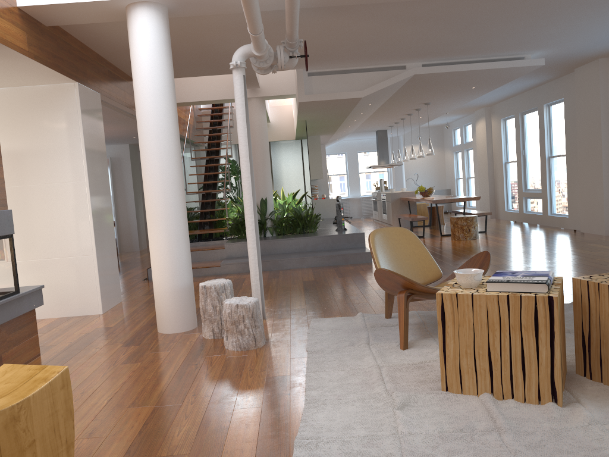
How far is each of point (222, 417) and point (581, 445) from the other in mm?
1580

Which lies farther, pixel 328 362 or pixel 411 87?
pixel 411 87

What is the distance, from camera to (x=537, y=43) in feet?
22.2

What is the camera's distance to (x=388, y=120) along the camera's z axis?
12.4 metres

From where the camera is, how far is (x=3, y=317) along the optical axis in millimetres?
3454

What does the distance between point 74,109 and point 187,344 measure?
2.70m

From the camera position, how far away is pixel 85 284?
5.23m

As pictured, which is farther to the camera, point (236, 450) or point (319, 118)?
point (319, 118)

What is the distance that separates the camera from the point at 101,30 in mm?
4949

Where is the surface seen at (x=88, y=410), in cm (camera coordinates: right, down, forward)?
(-115, 97, 280)

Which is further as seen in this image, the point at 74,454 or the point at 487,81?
the point at 487,81

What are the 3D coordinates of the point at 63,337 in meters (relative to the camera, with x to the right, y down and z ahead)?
(-2.02, 0.92, 4.42)

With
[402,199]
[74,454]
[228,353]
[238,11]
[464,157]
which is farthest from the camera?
[464,157]

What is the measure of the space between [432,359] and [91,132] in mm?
4051

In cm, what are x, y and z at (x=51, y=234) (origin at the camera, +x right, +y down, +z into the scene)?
(-249, 6, 518)

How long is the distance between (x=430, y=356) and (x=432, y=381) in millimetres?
391

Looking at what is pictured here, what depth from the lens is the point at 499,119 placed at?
12.2m

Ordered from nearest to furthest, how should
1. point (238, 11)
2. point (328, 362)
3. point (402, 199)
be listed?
point (328, 362) < point (238, 11) < point (402, 199)

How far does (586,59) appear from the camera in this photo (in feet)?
26.3

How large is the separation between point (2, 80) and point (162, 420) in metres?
3.74

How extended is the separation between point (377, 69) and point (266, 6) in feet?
10.7

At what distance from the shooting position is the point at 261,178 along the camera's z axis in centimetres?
839

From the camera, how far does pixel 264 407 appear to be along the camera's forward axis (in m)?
2.67
